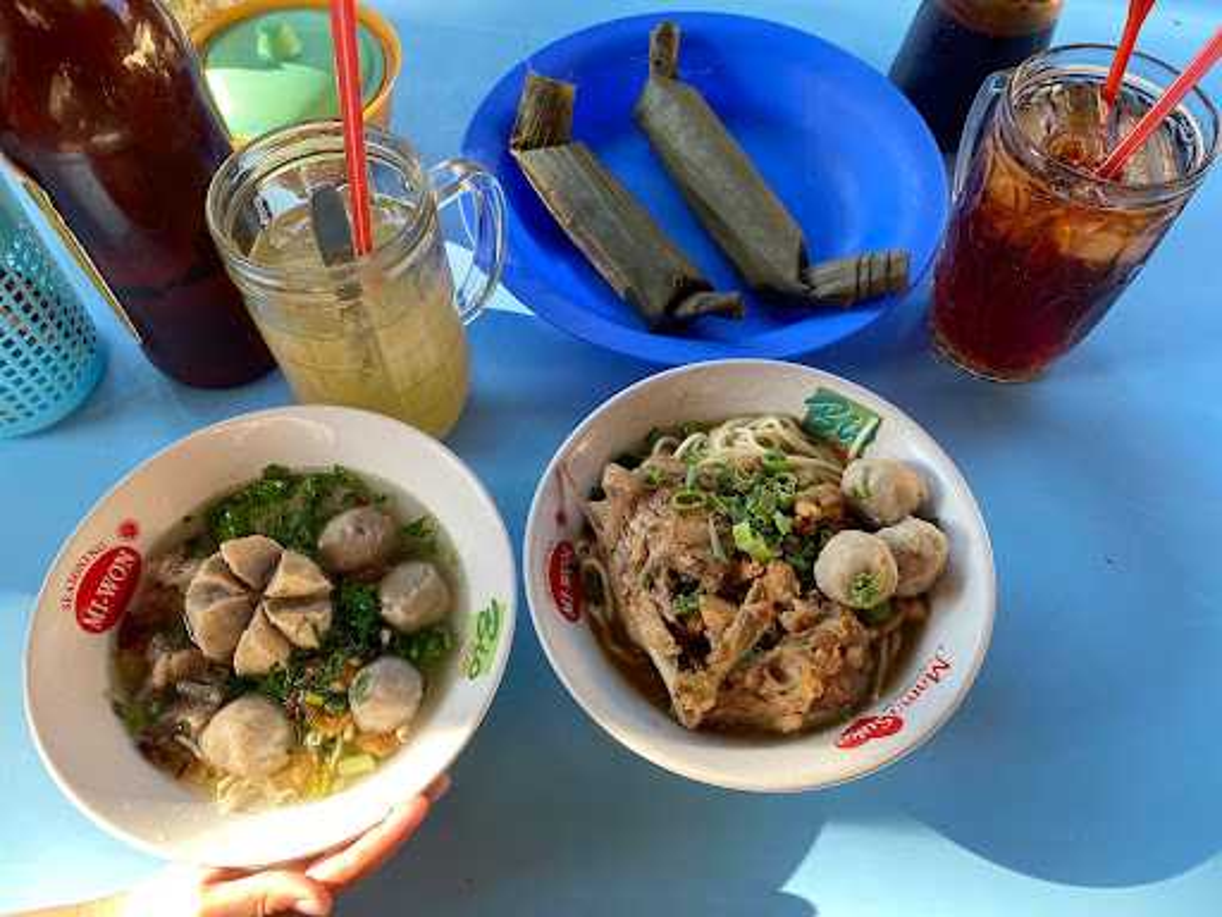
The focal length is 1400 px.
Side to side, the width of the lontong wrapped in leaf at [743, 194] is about 0.035 meters.
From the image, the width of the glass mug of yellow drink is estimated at 0.107 meters.
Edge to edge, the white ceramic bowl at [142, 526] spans 0.186 meters.
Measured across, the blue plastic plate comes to 0.224 meters.
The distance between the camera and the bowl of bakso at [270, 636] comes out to 0.505 meters.
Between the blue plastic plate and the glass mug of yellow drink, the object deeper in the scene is the blue plastic plate.
